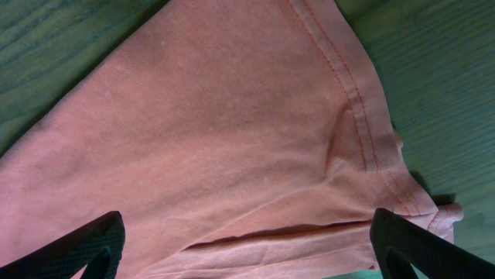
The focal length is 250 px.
Prompt: How much more forward travel do the fingers need to be level with the fabric at (220, 136)?
A: 117 millimetres
B: 77 millimetres
Response: B

Prompt: Find the left/right offset of the fabric at (220, 136) relative to the tips of the gripper. No need to be exact.
Response: Left: 16 millimetres

Prompt: Hand frame: the fabric at (220, 136)'s up/down offset from the tool axis? No need to be exact.
Response: Up: 5 millimetres

